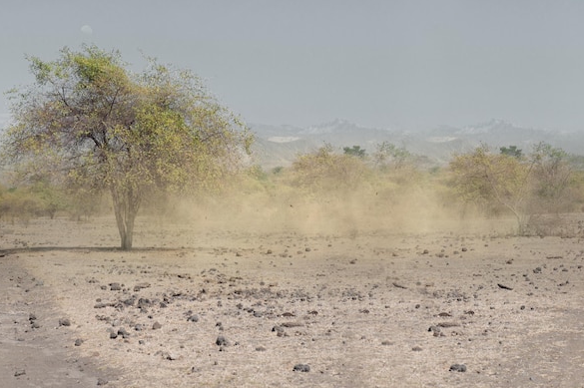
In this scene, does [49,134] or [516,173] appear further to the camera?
[516,173]

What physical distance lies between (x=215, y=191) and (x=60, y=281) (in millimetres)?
9932

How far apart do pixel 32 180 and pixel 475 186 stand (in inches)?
1062

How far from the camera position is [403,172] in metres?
74.0

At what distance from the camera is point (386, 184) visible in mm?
64064

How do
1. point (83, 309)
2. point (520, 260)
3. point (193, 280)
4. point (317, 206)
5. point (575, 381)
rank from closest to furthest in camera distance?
point (575, 381) → point (83, 309) → point (193, 280) → point (520, 260) → point (317, 206)

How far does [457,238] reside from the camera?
115 ft

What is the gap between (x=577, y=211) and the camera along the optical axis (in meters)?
61.4

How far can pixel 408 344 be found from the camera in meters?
10.4

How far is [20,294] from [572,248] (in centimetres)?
2268

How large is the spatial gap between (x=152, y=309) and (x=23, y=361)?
12.3 feet

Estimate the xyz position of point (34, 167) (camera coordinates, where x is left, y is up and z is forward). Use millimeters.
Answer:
(10932, 1144, 26249)

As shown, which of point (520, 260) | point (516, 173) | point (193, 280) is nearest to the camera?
point (193, 280)

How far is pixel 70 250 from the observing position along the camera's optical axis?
93.3 ft

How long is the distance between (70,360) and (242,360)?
277 cm

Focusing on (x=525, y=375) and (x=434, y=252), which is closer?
(x=525, y=375)

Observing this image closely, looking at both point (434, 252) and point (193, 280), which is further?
point (434, 252)

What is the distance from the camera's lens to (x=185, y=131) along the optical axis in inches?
1058

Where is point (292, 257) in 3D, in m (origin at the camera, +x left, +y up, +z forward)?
(-0.04, -2.70, 26.13)

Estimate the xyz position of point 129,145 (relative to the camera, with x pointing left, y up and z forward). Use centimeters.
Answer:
(698, 210, 2654)

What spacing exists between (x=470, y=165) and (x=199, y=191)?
20.1 meters

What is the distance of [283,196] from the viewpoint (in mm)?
61566

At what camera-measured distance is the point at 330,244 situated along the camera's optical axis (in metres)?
31.7
